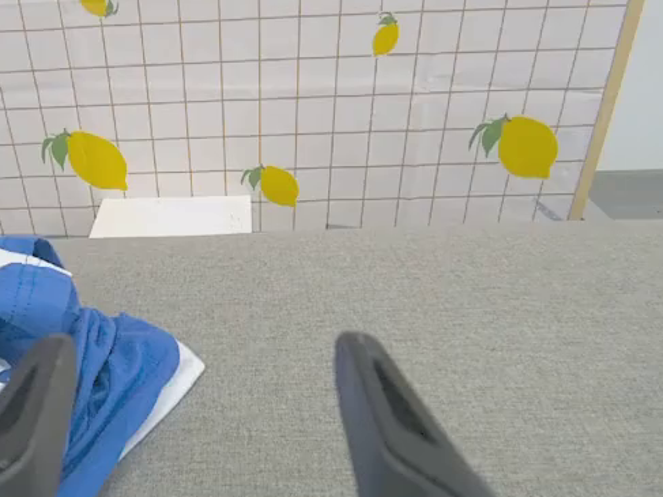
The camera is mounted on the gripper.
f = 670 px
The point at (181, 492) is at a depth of 25.3 centimeters.
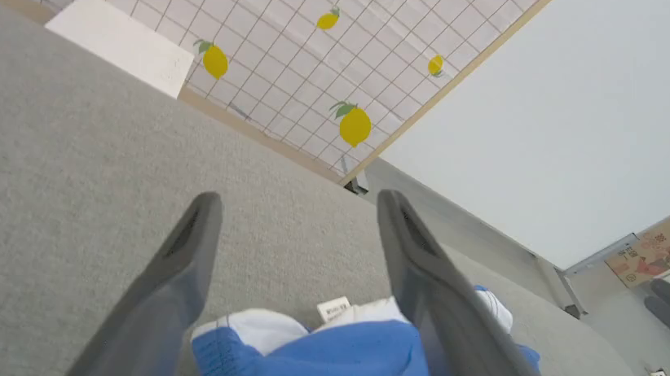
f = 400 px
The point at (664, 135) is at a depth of 125.7 centimeters.
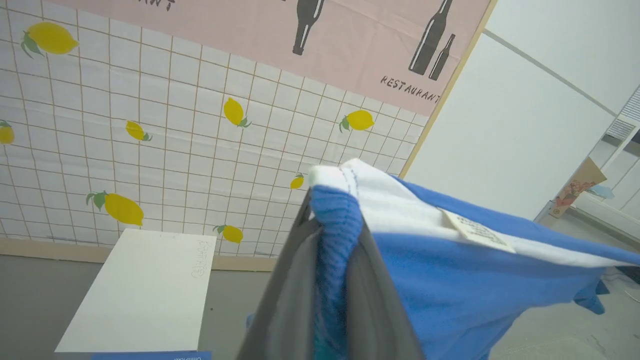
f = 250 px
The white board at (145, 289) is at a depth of 48.2 centimeters.
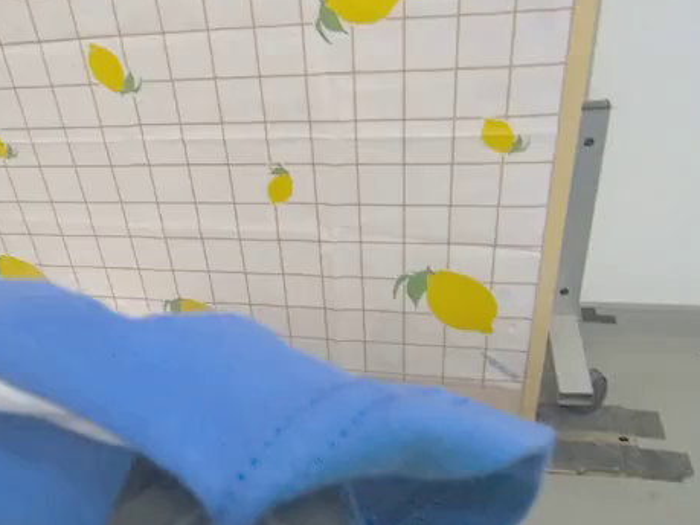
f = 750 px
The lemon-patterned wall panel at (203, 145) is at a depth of 84.3 centimeters.
